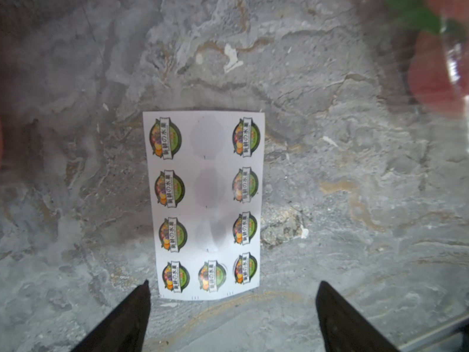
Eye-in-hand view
Looking at the sticker sheet, how wide is it?
A) 7.2 centimeters
B) 15.4 centimeters
A
Work out how long the sticker sheet is.
A) 4.4 centimeters
B) 2.6 centimeters
C) 7.4 centimeters
D) 12.4 centimeters
D
camera to the sticker sheet distance pls
A) 12.3 centimeters
B) 5.9 centimeters
C) 8.5 centimeters
A
